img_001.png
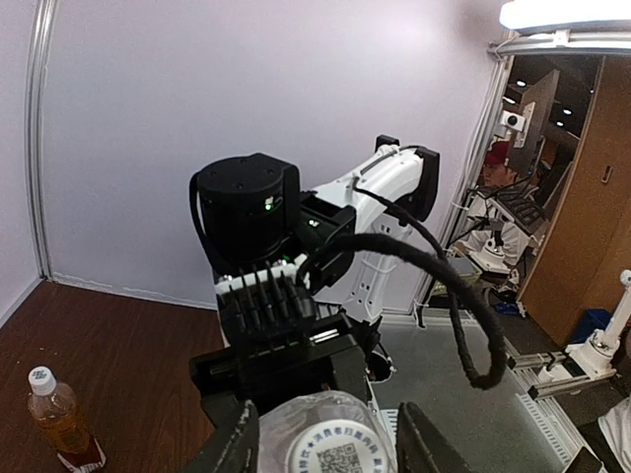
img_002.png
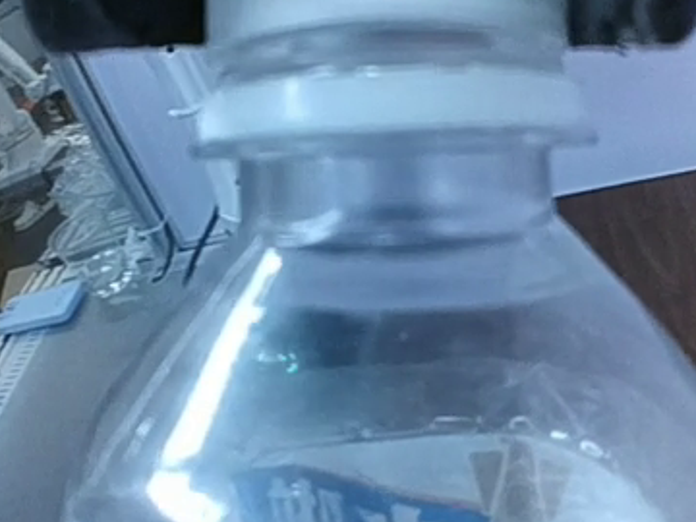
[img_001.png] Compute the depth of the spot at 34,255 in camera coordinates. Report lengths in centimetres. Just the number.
61.3

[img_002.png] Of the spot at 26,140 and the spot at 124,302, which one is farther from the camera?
spot at 26,140

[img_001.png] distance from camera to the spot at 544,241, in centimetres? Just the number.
259.3

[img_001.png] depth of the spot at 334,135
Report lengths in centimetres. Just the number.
65.8

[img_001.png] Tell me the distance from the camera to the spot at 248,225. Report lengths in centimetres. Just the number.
19.7

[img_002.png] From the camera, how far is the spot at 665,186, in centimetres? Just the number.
61.0

